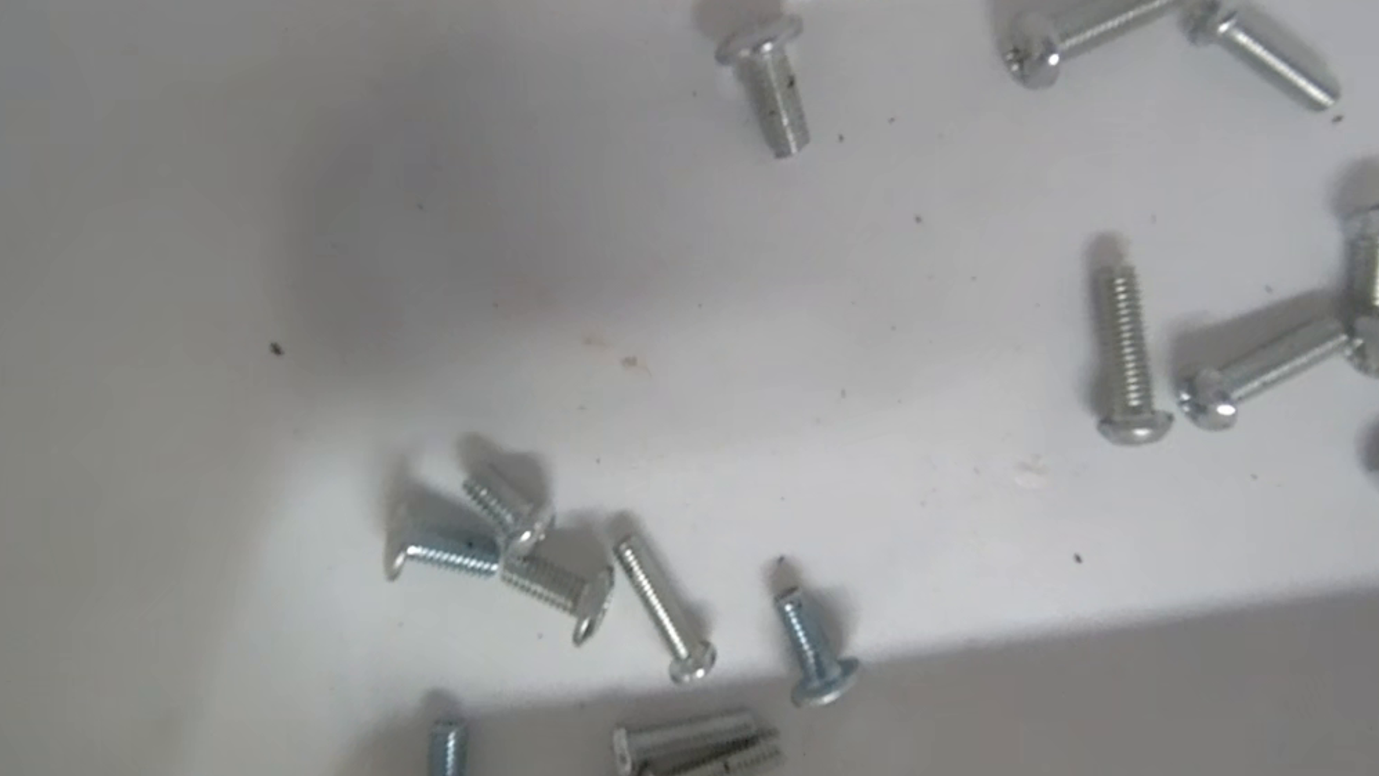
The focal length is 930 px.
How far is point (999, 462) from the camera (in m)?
0.135
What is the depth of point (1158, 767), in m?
0.143
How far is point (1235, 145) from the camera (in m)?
0.124
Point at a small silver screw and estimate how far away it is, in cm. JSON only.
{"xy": [1132, 422], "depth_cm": 13.0}
